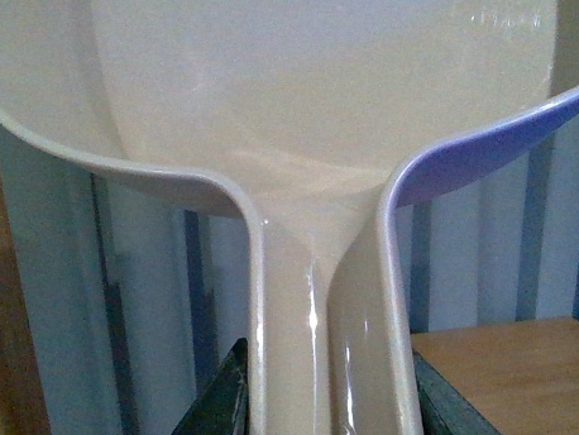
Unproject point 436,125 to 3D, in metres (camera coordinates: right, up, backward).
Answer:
(0.049, 0.030, -0.172)

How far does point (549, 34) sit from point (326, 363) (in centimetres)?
14.6

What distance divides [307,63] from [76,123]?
0.086m

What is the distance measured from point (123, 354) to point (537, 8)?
76.1cm

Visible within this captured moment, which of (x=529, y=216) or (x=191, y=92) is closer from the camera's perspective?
(x=191, y=92)

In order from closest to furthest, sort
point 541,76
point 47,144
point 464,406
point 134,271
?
1. point 464,406
2. point 47,144
3. point 541,76
4. point 134,271

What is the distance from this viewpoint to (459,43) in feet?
0.599

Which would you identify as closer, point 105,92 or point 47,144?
point 47,144

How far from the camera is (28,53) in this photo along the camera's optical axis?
178 mm

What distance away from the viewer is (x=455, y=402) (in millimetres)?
77

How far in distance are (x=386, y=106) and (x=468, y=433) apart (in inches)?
5.05

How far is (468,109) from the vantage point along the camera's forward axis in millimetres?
172

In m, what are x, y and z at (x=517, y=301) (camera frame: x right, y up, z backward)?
(0.384, -0.142, -0.848)

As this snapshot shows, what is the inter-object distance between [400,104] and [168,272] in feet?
2.034

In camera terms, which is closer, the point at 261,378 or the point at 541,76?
the point at 261,378

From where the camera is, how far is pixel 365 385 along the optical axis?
8.3 centimetres

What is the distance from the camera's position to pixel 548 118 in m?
0.094

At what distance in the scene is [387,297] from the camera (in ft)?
0.268

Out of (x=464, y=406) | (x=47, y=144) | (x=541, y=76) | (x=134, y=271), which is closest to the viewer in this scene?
(x=464, y=406)

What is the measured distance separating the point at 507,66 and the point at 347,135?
0.194 feet

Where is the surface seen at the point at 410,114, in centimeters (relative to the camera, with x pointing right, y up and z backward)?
(4.1, 3.5, -17.6)

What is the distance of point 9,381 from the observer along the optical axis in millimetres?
308

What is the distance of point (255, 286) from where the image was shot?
88mm
